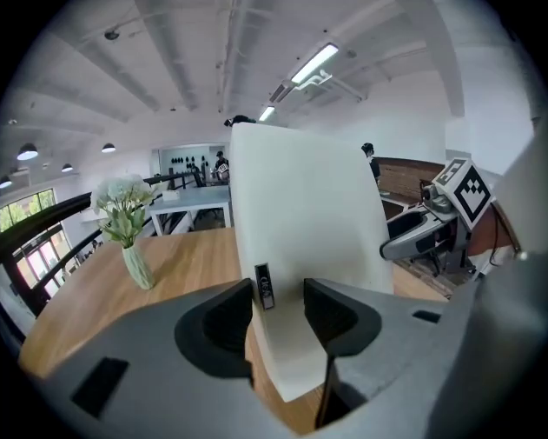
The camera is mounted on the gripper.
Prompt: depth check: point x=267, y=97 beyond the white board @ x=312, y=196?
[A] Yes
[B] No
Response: [A]

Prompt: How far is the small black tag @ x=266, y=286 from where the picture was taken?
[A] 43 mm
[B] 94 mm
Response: [B]

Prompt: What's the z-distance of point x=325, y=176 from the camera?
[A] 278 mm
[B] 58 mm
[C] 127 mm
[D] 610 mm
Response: [C]

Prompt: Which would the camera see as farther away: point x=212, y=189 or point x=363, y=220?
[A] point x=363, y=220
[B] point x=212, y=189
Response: [B]

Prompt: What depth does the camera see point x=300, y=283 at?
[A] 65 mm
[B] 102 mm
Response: [B]

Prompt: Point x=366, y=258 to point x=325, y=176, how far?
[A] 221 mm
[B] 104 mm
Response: [B]

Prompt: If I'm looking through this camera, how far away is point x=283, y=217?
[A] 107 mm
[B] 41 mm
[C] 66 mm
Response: [A]

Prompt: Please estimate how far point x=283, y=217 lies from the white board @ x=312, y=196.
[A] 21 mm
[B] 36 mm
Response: [B]

